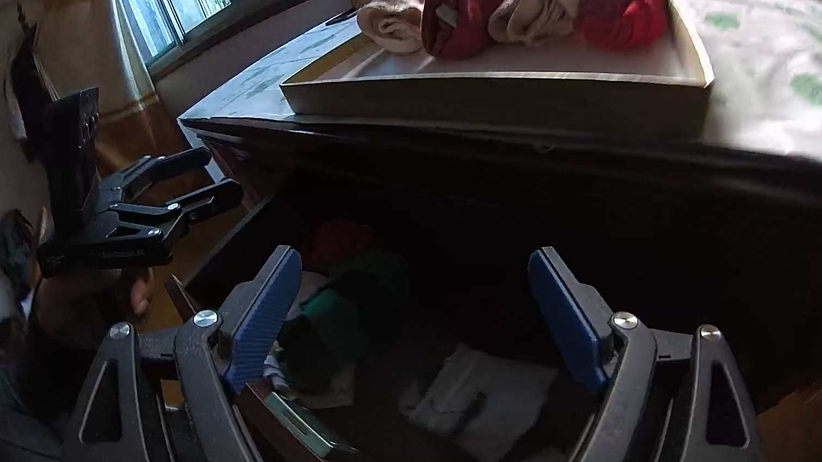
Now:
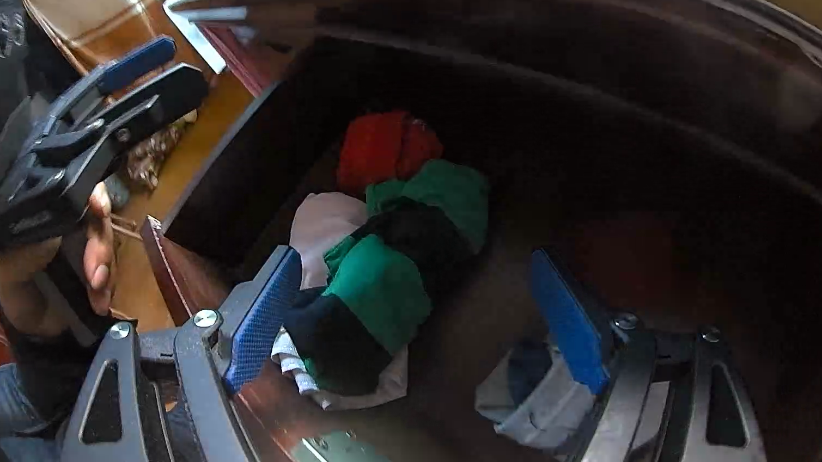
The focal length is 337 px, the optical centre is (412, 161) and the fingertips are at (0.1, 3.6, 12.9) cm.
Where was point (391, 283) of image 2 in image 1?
[342, 316]
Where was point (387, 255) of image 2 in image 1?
[340, 298]
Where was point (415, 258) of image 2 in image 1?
[357, 304]
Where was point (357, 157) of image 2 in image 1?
[324, 247]
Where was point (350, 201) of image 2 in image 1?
[318, 276]
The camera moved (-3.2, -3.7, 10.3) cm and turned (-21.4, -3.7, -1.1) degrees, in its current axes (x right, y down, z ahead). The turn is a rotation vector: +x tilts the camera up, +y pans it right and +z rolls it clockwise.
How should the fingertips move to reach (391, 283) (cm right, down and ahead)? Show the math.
In image 1: (342, 316)
Lens distortion: too large to triangulate
Depth by eye ≈ 17.0 cm
Right of the camera ≈ -1.1 cm
Down from the camera ≈ 6.4 cm
From the fingertips = (right, down, depth) − fingertips = (-1.1, 6.4, 17.0) − (0.1, 3.6, 12.9) = (-1.2, 2.8, 4.1) cm
Would closing now pinch that exact spot? no
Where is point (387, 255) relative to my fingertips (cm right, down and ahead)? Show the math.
In image 1: (340, 298)
Lens distortion: too large to triangulate
Depth by eye ≈ 17.5 cm
Right of the camera ≈ -1.4 cm
Down from the camera ≈ 5.0 cm
From the fingertips = (right, down, depth) − fingertips = (-1.4, 5.0, 17.5) − (0.1, 3.6, 12.9) = (-1.5, 1.4, 4.6) cm
Would closing now pinch that exact spot? no
